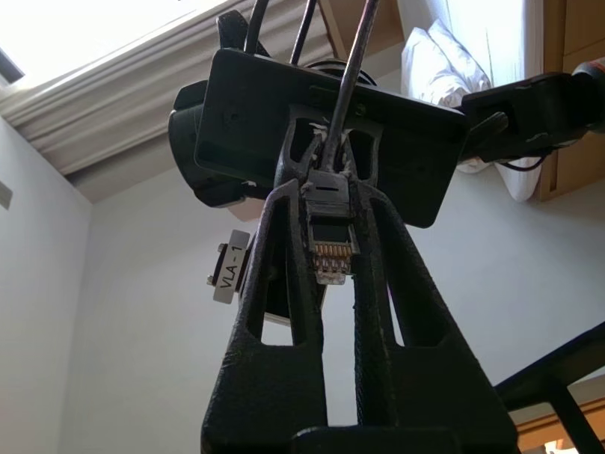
Which is nearer in depth, the spot at pixel x=120, y=390 or the spot at pixel x=60, y=57?
=> The spot at pixel x=120, y=390.
Estimate how far from the lens the spot at pixel x=183, y=337 is. (in feet)
=> Roughly 6.8 ft.
How far off is the spot at pixel x=60, y=57 from the spot at pixel x=22, y=88? (in feet)
=> Roughly 0.8 ft.
Estimate how far from the lens the spot at pixel x=99, y=437 is. (in feet)
=> Roughly 6.1 ft.
What depth does the camera see the spot at pixel x=22, y=88 at? (in feet)
=> Roughly 7.4 ft.
Can you measure the spot at pixel x=183, y=337 to the spot at pixel x=96, y=340? (in feet)
=> Roughly 1.4 ft.
From the camera's point of view, is the spot at pixel x=79, y=381 more than 10 ft away?
=> Nope.
